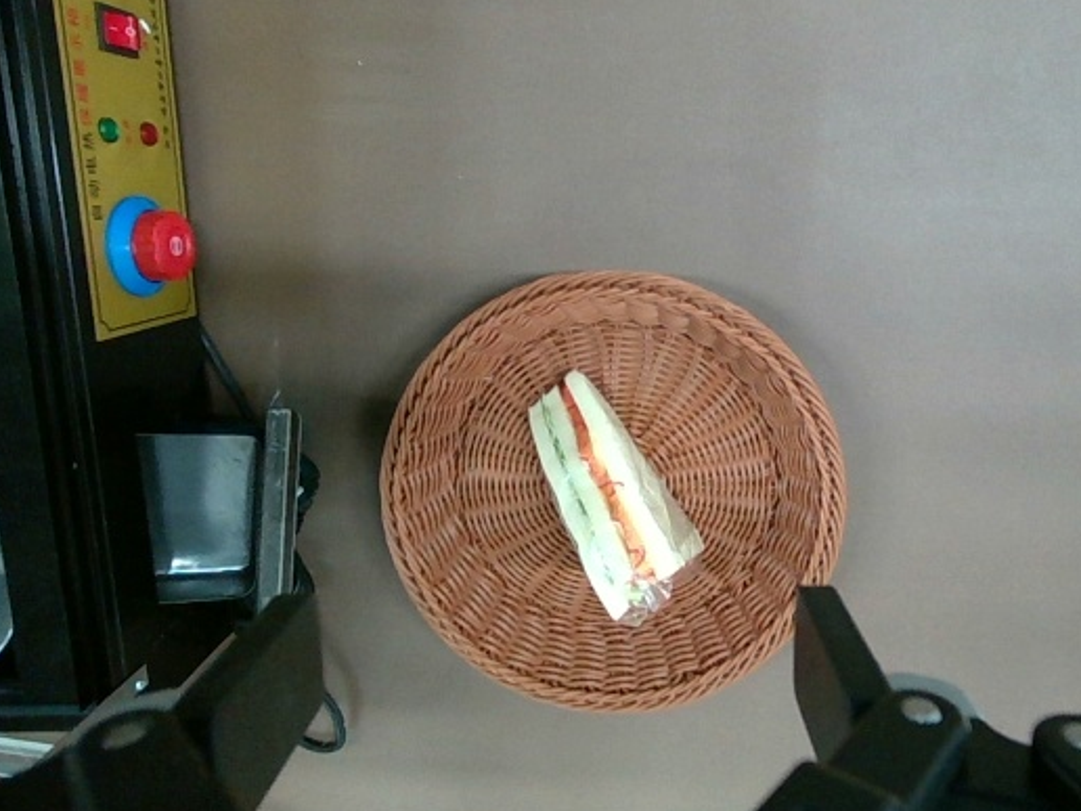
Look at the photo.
The basket @ (459, 541): how wide? (in cm)
~29.1 cm

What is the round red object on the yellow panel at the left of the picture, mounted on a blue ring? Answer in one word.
Knob

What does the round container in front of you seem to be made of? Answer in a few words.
Brown woven wicker

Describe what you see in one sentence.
A wrapped sandwich lies in a round brown woven basket on a grey surface, beside a black machine with a yellow control panel, with your dark gripper fingers at the bottom of the view.

